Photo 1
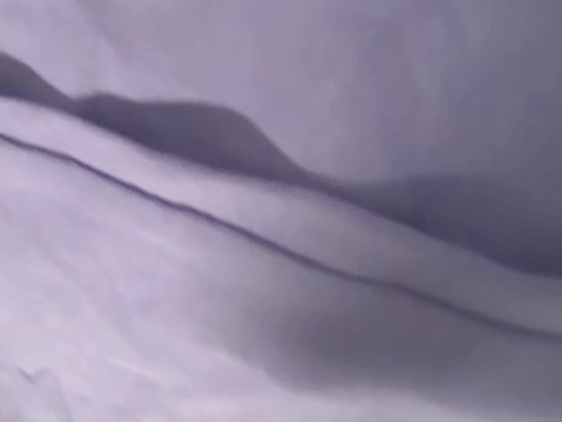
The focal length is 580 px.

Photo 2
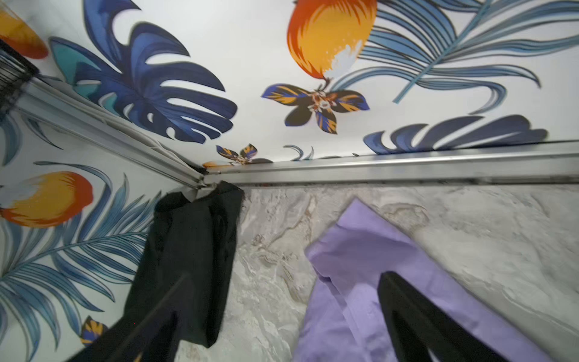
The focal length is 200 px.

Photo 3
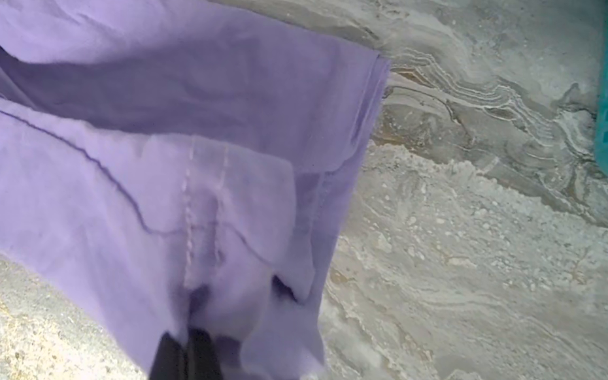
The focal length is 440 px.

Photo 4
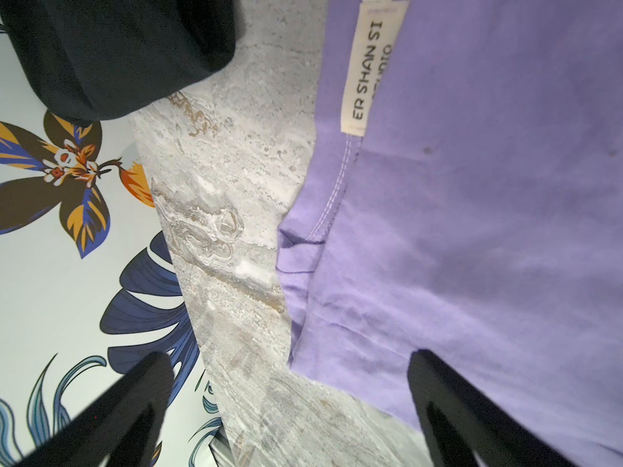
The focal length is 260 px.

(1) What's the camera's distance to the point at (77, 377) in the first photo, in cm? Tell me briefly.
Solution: 13.1 cm.
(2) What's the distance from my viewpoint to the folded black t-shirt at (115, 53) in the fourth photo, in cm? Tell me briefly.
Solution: Roughly 11.3 cm from the viewpoint.
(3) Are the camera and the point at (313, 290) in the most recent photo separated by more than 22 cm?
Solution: No
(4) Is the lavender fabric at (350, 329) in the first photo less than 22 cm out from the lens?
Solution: Yes
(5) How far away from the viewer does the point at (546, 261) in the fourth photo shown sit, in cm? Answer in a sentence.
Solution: It's roughly 9.5 cm from the lens.
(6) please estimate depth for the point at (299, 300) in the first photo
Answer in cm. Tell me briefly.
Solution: 11.1 cm or so.
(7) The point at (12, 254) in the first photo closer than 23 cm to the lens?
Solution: Yes
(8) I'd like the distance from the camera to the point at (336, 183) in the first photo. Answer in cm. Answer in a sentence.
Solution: The depth is 10.3 cm.
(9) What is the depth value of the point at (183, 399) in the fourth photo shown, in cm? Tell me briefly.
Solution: Looks like 36.3 cm.
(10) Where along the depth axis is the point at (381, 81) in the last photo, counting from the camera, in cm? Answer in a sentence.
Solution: The camera is 9.5 cm from the point at (381, 81) in the last photo.
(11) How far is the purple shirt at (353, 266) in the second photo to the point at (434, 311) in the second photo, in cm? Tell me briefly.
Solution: About 22.3 cm, straight-line.
